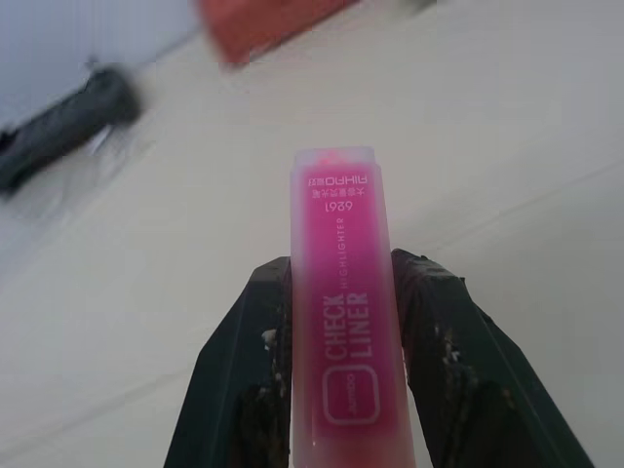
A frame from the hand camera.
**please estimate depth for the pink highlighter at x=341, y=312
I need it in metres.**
0.08 m

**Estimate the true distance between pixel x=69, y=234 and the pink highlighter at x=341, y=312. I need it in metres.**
0.39 m

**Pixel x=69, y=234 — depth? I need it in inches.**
15 in

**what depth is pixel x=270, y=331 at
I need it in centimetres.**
7 cm

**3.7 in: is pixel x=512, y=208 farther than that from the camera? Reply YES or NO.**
YES

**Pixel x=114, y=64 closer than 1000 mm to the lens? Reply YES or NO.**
YES

